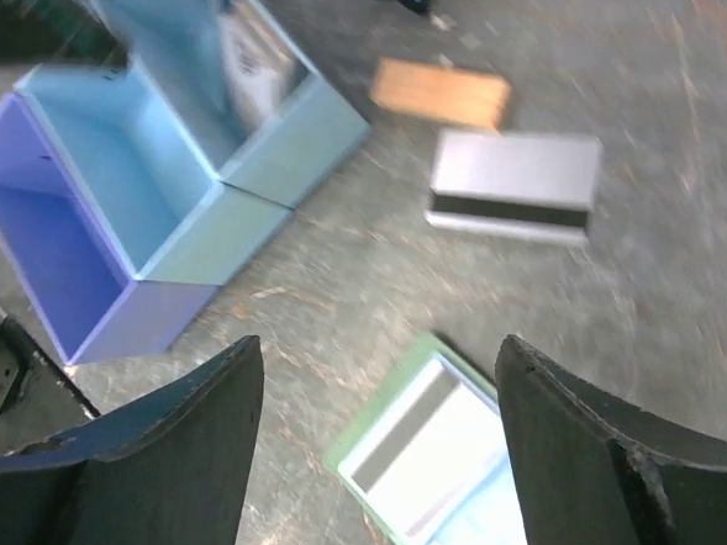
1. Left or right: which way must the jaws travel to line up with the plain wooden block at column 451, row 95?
right
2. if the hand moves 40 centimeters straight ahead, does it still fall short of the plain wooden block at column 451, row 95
No
